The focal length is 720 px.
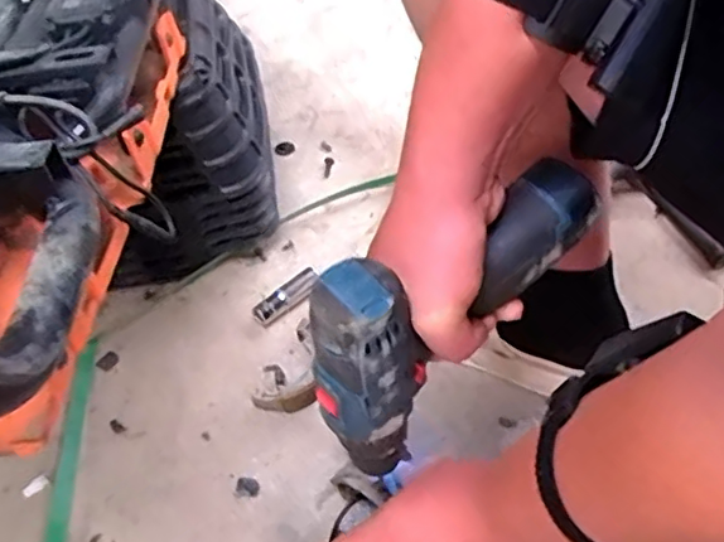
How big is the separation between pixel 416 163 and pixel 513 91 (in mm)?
58

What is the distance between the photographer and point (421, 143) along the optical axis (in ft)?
1.171

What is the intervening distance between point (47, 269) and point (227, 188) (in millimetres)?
319

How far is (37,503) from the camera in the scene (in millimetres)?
613

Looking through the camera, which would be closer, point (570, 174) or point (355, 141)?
point (570, 174)

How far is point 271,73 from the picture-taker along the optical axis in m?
1.104

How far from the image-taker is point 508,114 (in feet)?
1.173

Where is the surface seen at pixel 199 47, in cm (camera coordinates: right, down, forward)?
(-15.8, -21.8, 70.5)

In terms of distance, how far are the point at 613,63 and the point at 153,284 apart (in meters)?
0.554

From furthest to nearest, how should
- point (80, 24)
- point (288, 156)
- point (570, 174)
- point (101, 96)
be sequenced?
point (288, 156) > point (80, 24) > point (101, 96) > point (570, 174)

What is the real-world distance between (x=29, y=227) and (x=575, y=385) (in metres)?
0.409

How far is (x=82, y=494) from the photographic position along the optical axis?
60.8cm

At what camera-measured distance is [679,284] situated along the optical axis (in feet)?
2.508

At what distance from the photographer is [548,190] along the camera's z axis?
1.363 feet

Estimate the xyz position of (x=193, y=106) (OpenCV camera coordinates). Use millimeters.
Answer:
(-155, -152, 665)

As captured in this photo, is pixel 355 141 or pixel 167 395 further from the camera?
pixel 355 141

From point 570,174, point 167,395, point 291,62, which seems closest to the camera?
point 570,174

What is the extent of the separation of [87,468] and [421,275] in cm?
41.3

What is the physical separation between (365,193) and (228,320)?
0.238 metres

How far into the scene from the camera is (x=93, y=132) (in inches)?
18.82

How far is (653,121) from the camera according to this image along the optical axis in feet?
1.327

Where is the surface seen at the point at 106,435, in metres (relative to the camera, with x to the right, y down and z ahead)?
(-0.231, 0.149, 0.652)

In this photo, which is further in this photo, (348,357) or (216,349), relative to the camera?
(216,349)
